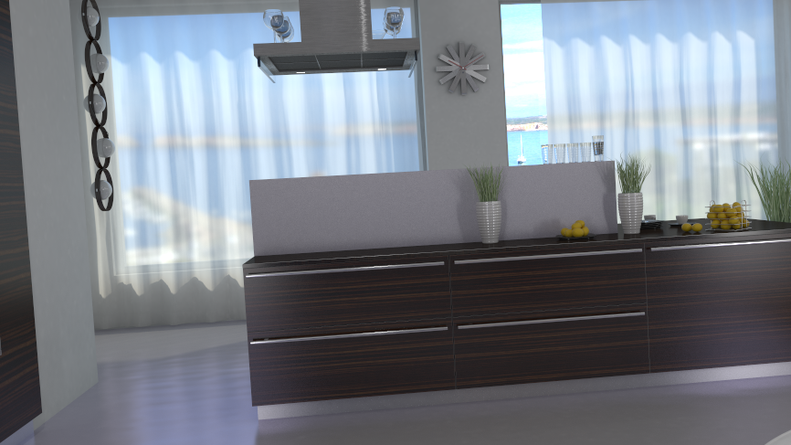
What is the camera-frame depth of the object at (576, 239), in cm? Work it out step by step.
Edges: (557, 239), (594, 238)
Actual span parallel to the image plane ~ 21.7 cm
Span in pixels = sqrt((594 - 557)**2 + (239 - 238)**2) = 37 px
Focal length ~ 810 px
Distance = focal length * actual span / span in pixels = 810 * 21.7 / 37 = 475.1 cm
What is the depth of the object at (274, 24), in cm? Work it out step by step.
Edges: (277, 9), (274, 40)
Actual span parallel to the image plane ~ 18.9 cm
Span in pixels = sqrt((277 - 274)**2 + (40 - 9)**2) = 31 px
Distance = focal length * actual span / span in pixels = 810 * 18.9 / 31 = 493.8 cm
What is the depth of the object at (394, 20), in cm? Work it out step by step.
Edges: (397, 7), (393, 38)
Actual span parallel to the image plane ~ 19.3 cm
Span in pixels = sqrt((397 - 393)**2 + (38 - 7)**2) = 31 px
Distance = focal length * actual span / span in pixels = 810 * 19.3 / 31 = 504.3 cm
